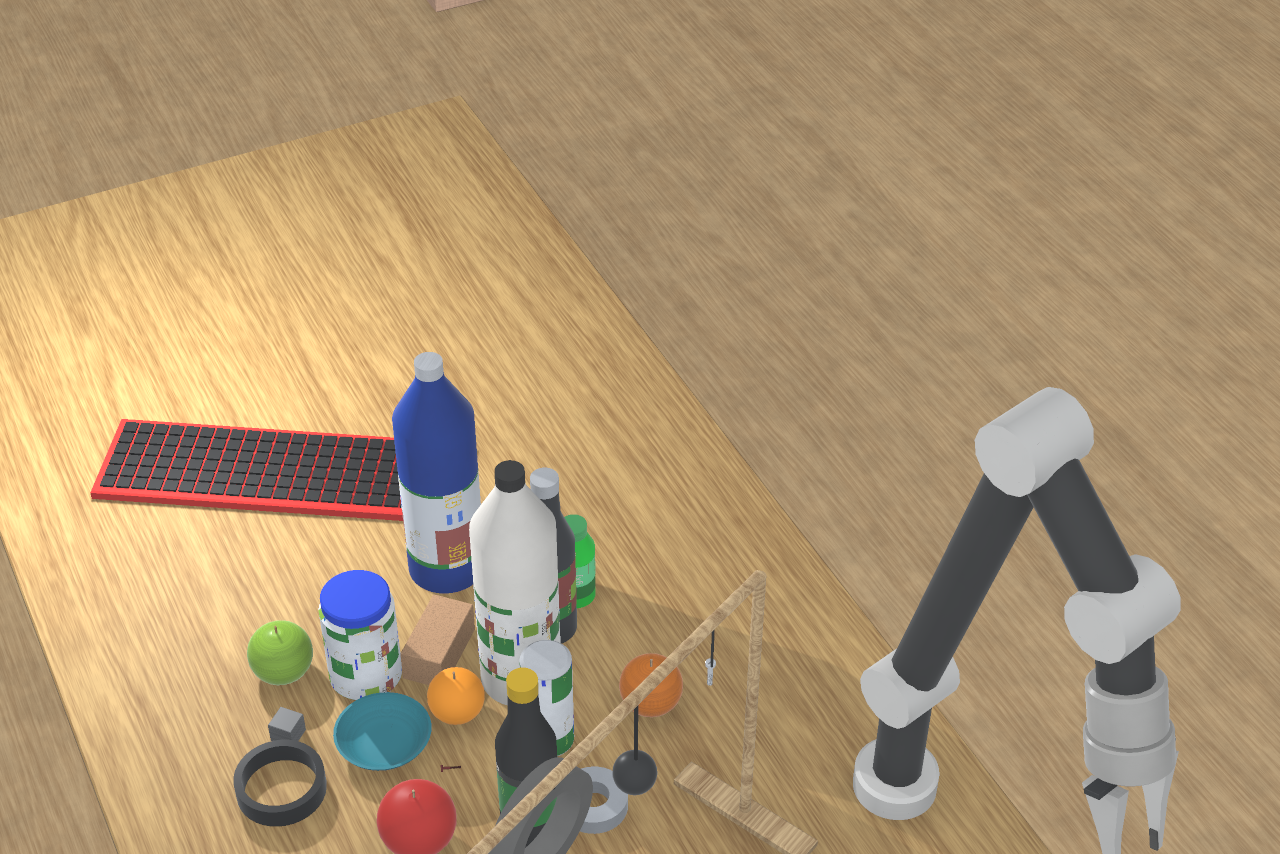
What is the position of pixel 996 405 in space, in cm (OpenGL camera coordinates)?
(65.1, 3.9, -365.6)

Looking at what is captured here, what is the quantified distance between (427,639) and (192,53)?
2.697 m

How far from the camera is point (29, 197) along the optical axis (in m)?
4.113

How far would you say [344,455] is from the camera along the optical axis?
2.412 m

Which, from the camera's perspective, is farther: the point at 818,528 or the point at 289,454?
the point at 818,528

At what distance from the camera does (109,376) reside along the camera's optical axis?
8.339 feet

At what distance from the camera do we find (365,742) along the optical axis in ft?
6.923

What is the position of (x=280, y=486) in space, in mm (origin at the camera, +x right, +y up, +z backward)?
(-426, -71, -2374)

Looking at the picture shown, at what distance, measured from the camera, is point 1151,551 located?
338.8cm

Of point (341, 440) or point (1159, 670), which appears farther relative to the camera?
point (341, 440)

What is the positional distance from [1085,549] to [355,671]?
2.731ft

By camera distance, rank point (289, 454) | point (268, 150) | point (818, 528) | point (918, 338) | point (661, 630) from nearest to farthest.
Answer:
point (661, 630) → point (289, 454) → point (268, 150) → point (818, 528) → point (918, 338)

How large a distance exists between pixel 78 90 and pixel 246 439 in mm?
2240

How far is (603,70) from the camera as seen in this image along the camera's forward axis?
4.467 m

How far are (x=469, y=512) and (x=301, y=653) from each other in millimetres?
237

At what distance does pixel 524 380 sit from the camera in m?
2.539

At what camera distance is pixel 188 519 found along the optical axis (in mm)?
2356
